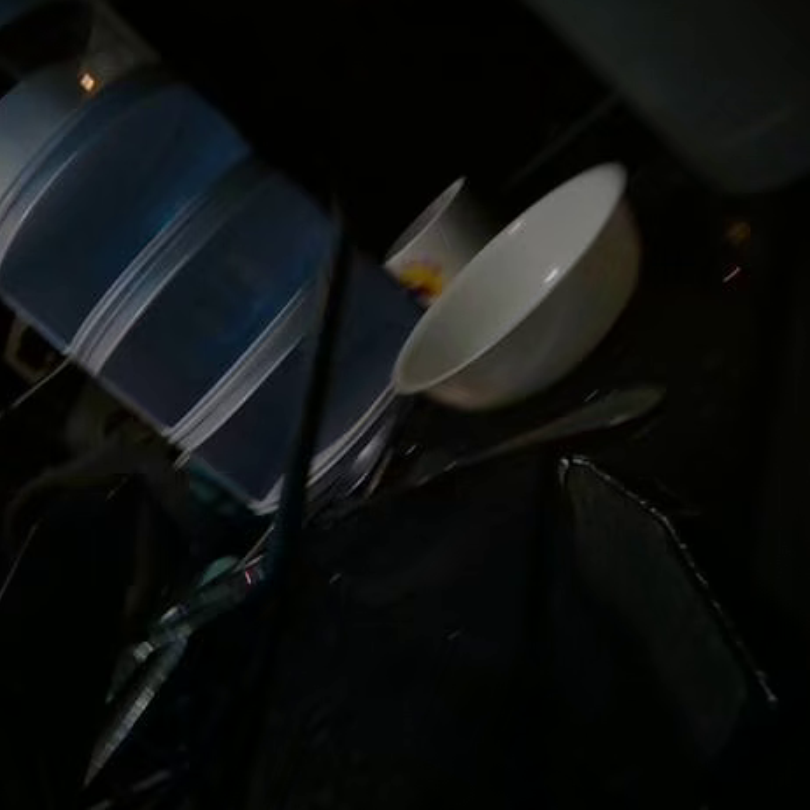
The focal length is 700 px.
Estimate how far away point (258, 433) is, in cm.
60.6
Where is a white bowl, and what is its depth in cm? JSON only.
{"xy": [565, 274], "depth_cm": 30.8}
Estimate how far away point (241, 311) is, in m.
0.57
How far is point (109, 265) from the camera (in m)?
0.56
